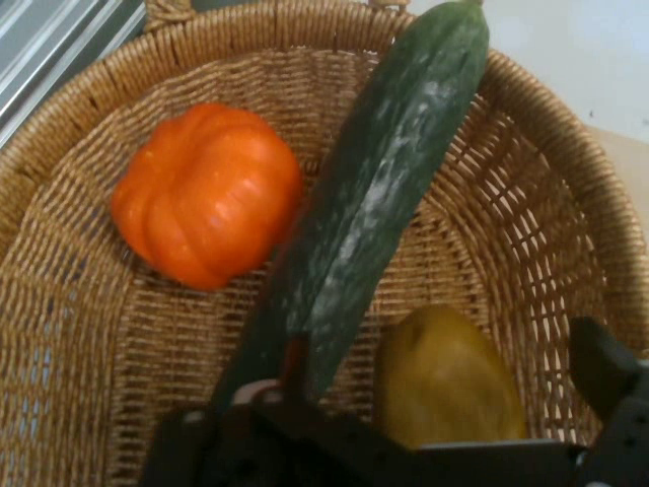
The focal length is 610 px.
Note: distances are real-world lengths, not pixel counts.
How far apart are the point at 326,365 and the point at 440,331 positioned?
60 millimetres

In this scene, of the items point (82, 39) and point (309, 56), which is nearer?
point (309, 56)

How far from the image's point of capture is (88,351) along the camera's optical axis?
10.90 inches

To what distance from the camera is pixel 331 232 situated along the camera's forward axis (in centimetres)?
20.8

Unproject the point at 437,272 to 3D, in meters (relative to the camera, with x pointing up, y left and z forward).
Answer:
(-0.014, -0.053, 0.287)

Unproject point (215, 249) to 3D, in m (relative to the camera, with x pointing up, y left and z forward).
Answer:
(-0.002, 0.043, 0.240)

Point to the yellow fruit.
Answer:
(446, 379)

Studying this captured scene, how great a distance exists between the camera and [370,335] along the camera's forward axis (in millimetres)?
280

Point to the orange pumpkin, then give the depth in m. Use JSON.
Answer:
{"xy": [208, 193], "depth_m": 0.236}

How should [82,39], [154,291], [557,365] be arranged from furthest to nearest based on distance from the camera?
[82,39]
[154,291]
[557,365]

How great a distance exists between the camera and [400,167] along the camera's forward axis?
0.693 feet

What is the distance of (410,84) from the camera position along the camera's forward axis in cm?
21.4

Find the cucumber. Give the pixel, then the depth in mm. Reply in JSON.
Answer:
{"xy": [375, 204], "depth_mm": 210}

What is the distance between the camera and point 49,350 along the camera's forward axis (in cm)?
26.6

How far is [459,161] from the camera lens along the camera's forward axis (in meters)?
0.282

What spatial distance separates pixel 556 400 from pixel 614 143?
136 mm

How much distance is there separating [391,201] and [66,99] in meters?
0.139

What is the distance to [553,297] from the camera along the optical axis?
0.256m

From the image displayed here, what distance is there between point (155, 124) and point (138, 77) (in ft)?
0.076

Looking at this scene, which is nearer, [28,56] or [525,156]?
[525,156]
